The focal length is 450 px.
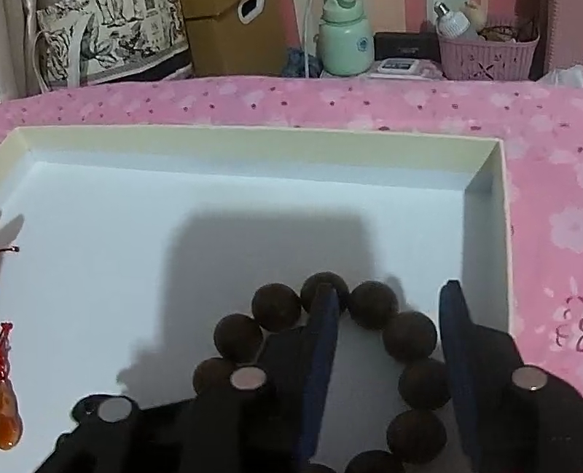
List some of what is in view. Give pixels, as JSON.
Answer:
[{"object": "bead bracelet", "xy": [413, 376]}]

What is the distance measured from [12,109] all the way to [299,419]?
45.8 cm

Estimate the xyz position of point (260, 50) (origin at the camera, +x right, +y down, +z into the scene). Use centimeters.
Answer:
(-7.3, -37.3, 86.0)

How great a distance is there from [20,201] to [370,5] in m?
0.81

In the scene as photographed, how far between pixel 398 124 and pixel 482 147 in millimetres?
67

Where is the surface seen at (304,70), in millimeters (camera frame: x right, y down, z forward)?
(21, -371, 962)

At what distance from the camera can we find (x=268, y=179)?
244mm

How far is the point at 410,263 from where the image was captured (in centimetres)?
19.3

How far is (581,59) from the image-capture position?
24.81 inches

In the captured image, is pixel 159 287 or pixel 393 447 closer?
pixel 393 447

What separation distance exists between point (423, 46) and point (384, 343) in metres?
0.84

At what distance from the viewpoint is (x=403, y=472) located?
0.13m

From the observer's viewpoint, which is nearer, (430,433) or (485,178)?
(430,433)

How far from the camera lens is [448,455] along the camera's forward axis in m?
0.14

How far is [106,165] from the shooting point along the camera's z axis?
284 millimetres

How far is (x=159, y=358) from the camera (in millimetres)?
189

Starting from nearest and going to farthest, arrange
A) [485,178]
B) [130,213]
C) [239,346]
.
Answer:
[239,346] → [485,178] → [130,213]

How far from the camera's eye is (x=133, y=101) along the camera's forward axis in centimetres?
32.9
